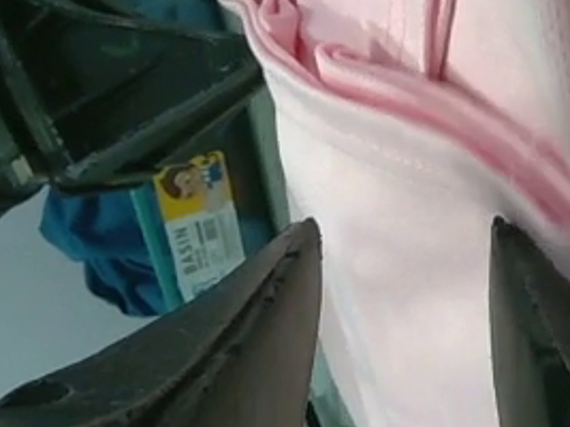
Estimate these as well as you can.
The point at (x=532, y=220) appears at a camera distance of 5in.
Comparing the point at (x=417, y=210) and the point at (x=191, y=242), the more distant object is the point at (x=191, y=242).
The 3D distance between the point at (x=71, y=323) and the point at (x=532, y=220) comes to 33in.
In this photo, of the point at (x=71, y=323) and the point at (x=434, y=361), the more distant one is the point at (x=71, y=323).
The estimated depth of the point at (x=218, y=120) from the camera is 14in.
The direct distance between the point at (x=191, y=242) and the point at (x=218, y=120) works out to 10in.
The camera is separated from the point at (x=524, y=24) by 4in.
